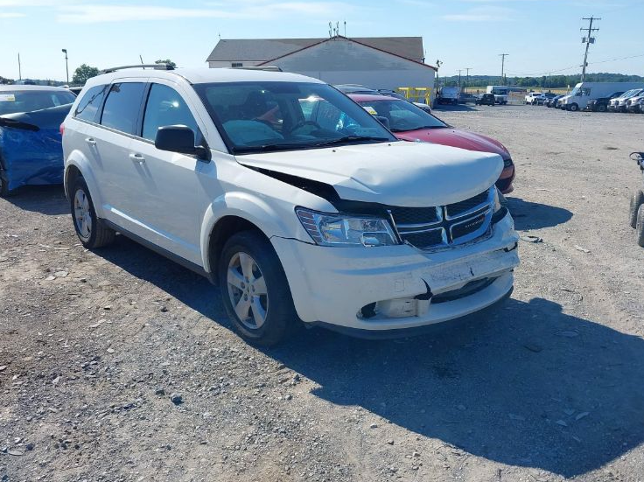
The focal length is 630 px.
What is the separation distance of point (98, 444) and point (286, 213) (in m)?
1.70

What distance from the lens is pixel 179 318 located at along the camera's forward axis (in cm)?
505

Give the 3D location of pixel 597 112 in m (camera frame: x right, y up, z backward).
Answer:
(20.29, 9.49, -46.41)

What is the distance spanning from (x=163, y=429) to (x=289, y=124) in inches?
102

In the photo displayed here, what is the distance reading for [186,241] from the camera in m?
4.95

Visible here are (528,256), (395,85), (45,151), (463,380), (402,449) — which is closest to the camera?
(402,449)

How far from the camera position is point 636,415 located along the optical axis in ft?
11.9

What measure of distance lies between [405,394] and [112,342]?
2.20m

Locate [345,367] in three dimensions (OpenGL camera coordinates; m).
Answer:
(0.16, -0.85, -4.23)

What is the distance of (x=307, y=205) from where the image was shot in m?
3.85

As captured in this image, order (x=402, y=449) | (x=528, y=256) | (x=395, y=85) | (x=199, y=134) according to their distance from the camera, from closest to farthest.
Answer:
1. (x=402, y=449)
2. (x=199, y=134)
3. (x=528, y=256)
4. (x=395, y=85)

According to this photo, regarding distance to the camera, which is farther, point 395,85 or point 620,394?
point 395,85

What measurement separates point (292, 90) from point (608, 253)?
3.83 meters

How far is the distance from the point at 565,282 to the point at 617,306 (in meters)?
0.63

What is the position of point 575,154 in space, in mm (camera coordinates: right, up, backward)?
(6147, 2105, -15292)

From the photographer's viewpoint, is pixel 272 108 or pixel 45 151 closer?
pixel 272 108

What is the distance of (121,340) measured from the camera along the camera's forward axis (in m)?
4.66

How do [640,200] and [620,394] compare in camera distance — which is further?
[640,200]

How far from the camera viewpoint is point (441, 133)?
910cm

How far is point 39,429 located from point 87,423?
26cm

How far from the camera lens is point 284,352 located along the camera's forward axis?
14.6 feet

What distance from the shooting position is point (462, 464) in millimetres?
3196

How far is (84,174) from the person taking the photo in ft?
20.9
